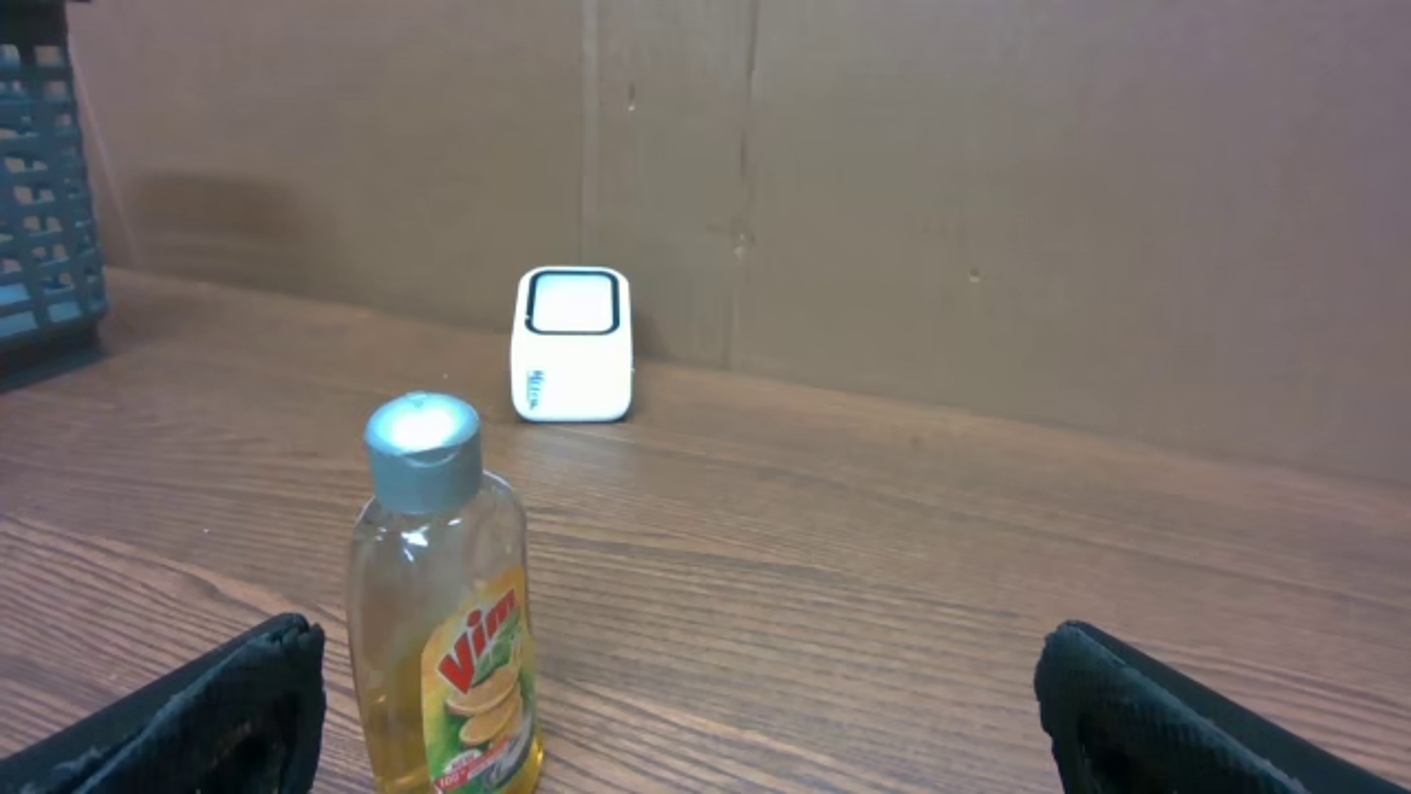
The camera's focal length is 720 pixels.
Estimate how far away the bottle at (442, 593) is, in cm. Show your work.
Real span ≈ 5.4 cm
Edge pixels: (348, 600), (526, 588)
Span in pixels = √((526 − 348)² + (600 − 588)²) = 178 px
Distance = focal length × real span / span in pixels = 720 × 5.4 / 178 = 21.8 cm
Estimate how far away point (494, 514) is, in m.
0.227
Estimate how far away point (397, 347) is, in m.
0.667
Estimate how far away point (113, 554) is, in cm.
38.3
